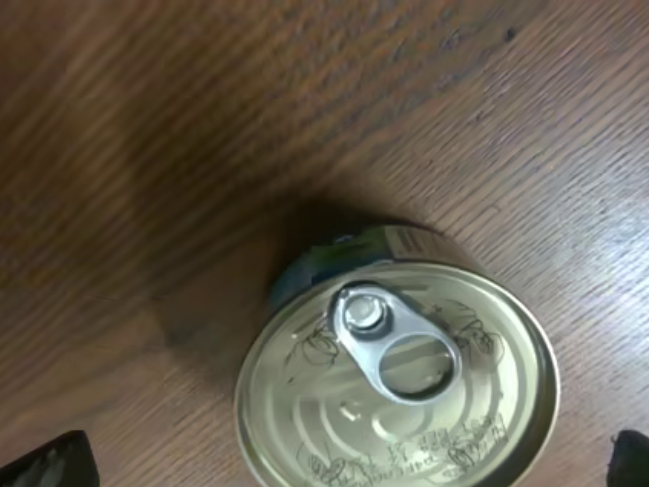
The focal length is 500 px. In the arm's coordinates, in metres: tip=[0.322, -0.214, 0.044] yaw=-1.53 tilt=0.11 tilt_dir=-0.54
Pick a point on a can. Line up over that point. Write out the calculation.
Can: pixel (396, 394)
Where the gripper would land: (350, 390)
Offset right in the image ≈ 0.010 m
Offset up in the image ≈ -0.001 m
Image right, in the arm's axes = (cos(yaw), sin(yaw)) = (cos(-1.53), sin(-1.53)) = (0.041, -0.999)
Image up, in the arm's axes = (-sin(yaw), cos(yaw)) = (0.999, 0.041)
Move = offset right × image right + offset up × image up = 0.010 × (0.041, -0.999) + (-0.001) × (0.999, 0.041) = (-0.001, -0.010) m
New position = tip + move = (0.322, -0.214) + (-0.001, -0.010) = (0.321, -0.224) m
Distance to move = √((-0.001)² + (-0.010)²) = 0.010 m
Lined up before the move (within 0.02 m)? 0.010 < 0.02, so yes
